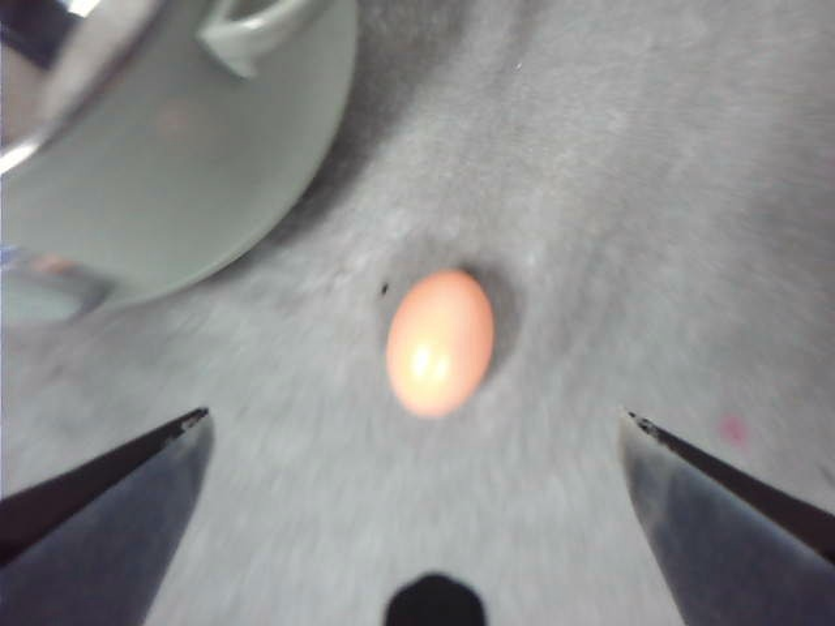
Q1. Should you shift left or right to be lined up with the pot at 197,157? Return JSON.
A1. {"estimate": "left"}

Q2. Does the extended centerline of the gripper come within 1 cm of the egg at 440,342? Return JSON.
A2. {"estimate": false}

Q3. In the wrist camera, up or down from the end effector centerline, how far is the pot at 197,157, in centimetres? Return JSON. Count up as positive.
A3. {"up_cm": 4.8}

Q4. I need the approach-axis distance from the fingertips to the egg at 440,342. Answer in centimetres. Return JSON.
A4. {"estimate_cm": 10.6}

